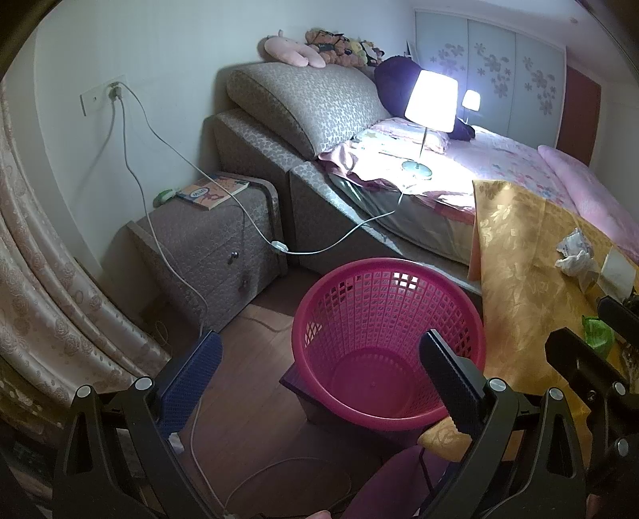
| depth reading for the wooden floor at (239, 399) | 68.1cm |
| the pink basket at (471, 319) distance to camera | 23.7cm |
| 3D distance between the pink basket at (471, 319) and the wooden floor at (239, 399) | 72.0cm |
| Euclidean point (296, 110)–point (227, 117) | 28.4cm |
